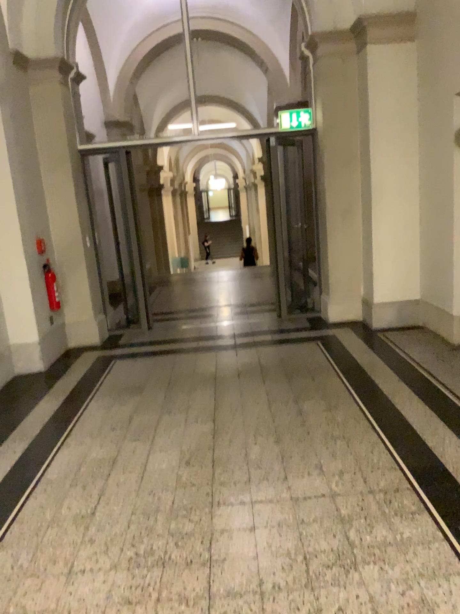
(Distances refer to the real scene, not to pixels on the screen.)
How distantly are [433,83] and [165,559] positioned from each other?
14.4ft

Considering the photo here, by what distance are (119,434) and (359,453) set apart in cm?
159

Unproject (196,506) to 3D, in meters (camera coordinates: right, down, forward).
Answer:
(-0.16, 1.04, 2.59)

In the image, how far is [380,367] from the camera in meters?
4.36

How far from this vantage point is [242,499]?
8.59 ft

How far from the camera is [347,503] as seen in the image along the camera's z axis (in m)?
2.49

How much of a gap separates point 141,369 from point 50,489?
2.03m

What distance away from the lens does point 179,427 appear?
3525 mm

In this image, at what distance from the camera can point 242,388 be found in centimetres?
415

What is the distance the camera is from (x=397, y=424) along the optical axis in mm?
3252

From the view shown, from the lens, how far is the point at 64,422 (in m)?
3.76

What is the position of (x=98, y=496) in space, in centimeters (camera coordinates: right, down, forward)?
(-70, 105, 275)

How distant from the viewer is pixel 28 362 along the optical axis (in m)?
4.98

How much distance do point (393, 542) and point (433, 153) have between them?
3.64 metres

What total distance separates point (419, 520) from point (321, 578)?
1.91 feet

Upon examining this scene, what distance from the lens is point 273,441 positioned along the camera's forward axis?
3.19 m

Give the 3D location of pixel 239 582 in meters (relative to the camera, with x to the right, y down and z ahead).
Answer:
(0.04, 1.13, 2.06)

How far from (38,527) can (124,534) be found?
1.51 ft
